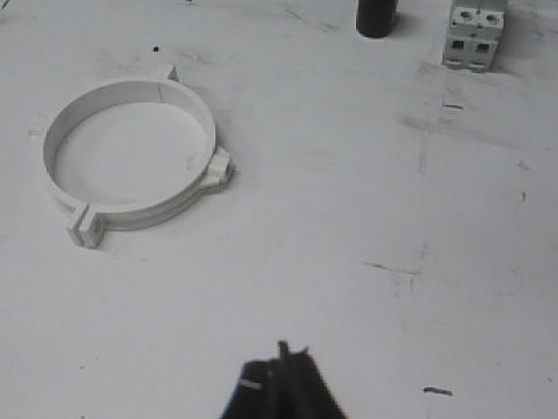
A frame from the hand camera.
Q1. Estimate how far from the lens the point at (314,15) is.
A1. The depth is 54.1 cm.

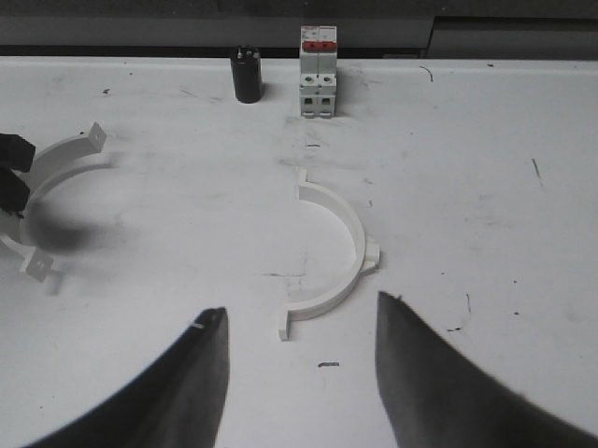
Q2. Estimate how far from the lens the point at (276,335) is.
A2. The depth is 34.7 cm.

